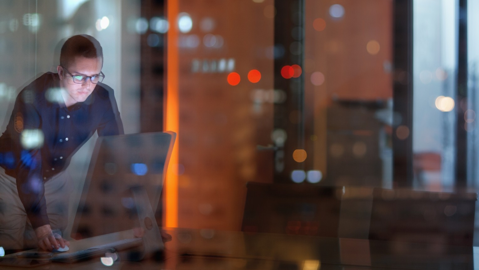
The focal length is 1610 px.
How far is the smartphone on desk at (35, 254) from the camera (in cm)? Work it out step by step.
Edge pixels: (17, 253), (53, 255)
Physical span ≈ 12.9 cm
Span in the image = √((53 − 17)² + (255 − 253)²) = 36 px
Depth = focal length × physical span / span in the image = 1610 × 12.9 / 36 = 576.9 cm
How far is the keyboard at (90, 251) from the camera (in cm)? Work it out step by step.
Edge pixels: (51, 260), (142, 241)
Physical span ≈ 33.7 cm
Span in the image = √((142 − 51)² + (260 − 241)²) = 93 px
Depth = focal length × physical span / span in the image = 1610 × 33.7 / 93 = 583.4 cm
